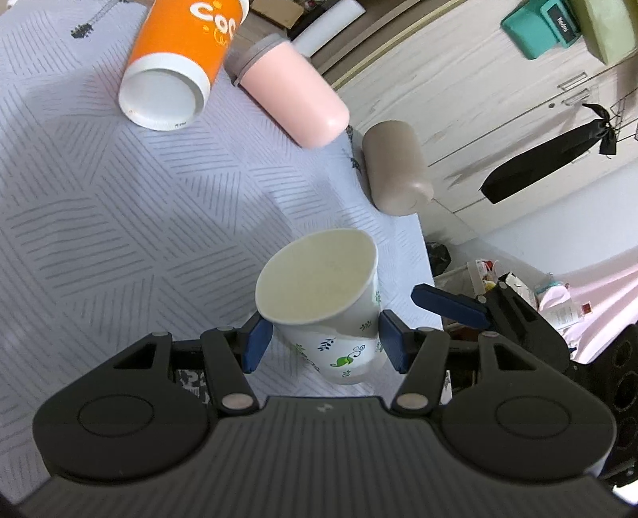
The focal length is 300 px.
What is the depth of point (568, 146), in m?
0.57
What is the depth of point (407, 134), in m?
0.35
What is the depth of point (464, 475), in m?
0.04
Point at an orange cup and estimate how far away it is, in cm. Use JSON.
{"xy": [184, 38], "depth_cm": 13.9}
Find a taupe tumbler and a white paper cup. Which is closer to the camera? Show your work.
Taupe tumbler: pixel (395, 162), depth: about 33.1 cm
White paper cup: pixel (318, 288), depth: about 13.5 cm
Depths: 13.5 < 33.1
Closer to the camera: white paper cup
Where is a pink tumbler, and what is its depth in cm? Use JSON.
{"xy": [273, 72], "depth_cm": 23.4}
